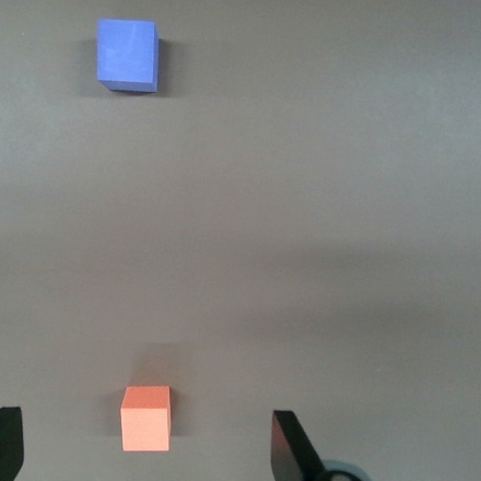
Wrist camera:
which one closer to camera, the orange block seen at (145, 418) or the purple block seen at (127, 55)? Format: JSON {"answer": "purple block"}
